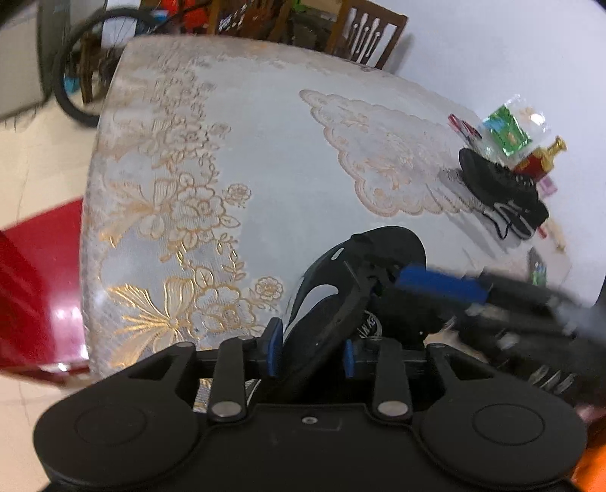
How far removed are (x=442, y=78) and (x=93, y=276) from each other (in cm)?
158.3

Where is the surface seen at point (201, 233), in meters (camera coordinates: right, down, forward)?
(-0.103, -0.024, 0.253)

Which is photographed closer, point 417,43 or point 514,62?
point 514,62

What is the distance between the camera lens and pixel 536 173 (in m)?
0.593

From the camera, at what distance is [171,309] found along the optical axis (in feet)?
0.692

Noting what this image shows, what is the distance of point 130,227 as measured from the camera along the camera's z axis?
225mm

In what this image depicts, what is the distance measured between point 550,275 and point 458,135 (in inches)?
19.27

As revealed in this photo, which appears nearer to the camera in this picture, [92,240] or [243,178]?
[92,240]

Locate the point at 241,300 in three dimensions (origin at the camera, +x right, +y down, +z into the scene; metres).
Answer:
(-0.060, 0.035, 0.239)

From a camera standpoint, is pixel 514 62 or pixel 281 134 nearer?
pixel 281 134

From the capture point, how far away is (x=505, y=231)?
1.715ft

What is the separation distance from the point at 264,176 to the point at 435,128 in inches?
21.82

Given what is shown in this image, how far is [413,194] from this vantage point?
0.423 m

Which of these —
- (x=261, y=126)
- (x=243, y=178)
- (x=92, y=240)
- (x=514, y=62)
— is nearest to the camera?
(x=92, y=240)

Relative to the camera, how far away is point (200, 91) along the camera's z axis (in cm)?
35.2

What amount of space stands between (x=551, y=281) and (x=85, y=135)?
6.626 ft

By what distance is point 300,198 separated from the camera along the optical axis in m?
0.322

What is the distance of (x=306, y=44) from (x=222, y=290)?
1747 millimetres

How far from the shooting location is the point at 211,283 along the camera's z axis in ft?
0.772

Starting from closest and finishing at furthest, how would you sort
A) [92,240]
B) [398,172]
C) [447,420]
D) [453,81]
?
[447,420] < [92,240] < [398,172] < [453,81]

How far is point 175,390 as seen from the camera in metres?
0.062

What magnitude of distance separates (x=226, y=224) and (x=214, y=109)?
0.201 m

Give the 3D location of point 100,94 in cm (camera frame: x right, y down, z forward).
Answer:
(-125.1, -98.4, 111.4)
